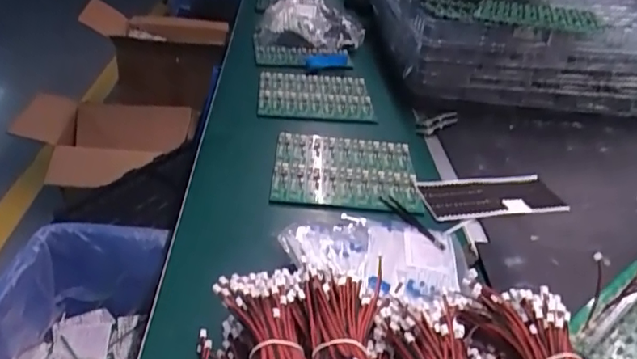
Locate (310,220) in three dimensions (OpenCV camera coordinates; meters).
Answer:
(-0.009, 0.049, 0.653)

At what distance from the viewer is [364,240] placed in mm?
624

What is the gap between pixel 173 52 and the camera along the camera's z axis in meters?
1.65

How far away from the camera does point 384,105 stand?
0.97m

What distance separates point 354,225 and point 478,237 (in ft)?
0.52

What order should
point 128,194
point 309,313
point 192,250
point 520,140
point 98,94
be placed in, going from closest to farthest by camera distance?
point 309,313
point 192,250
point 520,140
point 128,194
point 98,94

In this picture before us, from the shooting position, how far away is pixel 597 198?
2.453 ft

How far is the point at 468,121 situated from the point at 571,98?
0.618ft

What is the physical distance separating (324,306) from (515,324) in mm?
161

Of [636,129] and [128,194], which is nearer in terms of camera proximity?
[636,129]

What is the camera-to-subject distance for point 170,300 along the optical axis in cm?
56.0

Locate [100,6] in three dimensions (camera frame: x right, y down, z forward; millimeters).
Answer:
(-686, -546, 1700)

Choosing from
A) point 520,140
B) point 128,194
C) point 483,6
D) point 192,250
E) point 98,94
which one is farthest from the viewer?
point 98,94

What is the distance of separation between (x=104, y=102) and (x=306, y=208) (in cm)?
134.0

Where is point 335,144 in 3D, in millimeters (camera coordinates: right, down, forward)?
(25, -52, 805)

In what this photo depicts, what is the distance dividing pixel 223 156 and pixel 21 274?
12.65 inches

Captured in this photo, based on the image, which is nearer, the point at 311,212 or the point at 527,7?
the point at 311,212

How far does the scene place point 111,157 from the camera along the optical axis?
60.02 inches

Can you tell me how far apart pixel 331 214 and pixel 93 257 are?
414 millimetres

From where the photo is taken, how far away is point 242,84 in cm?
104.5

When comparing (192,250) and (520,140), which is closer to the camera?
(192,250)

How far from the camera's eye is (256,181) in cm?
72.5

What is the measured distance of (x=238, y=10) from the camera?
1684mm
